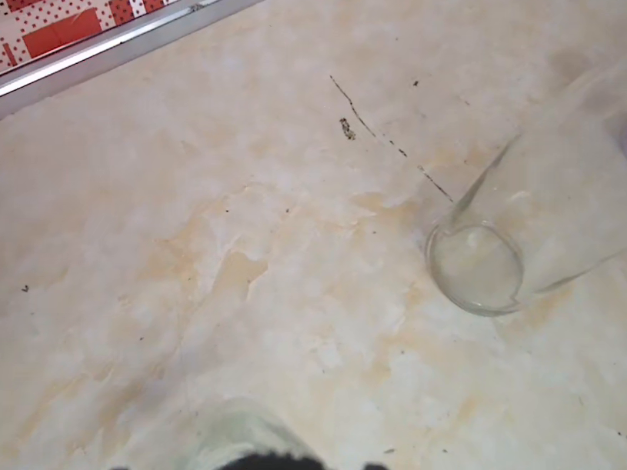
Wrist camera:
What is the depth value of the surface at [271, 94]?
=> 17 inches
Give me the depth of the surface at [286, 103].
=> 17 inches
Seen from the camera, which is farther off, the surface at [181, 415] or the surface at [436, 117]?
=> the surface at [436, 117]
Is the surface at [309, 1] less than 8 inches from the camera?
=> no
Which one is less deep in the scene, the surface at [109, 368] or the surface at [525, 117]?
=> the surface at [109, 368]
Give me the direct distance from the surface at [309, 1] to the surface at [286, 103].
=> 4 inches
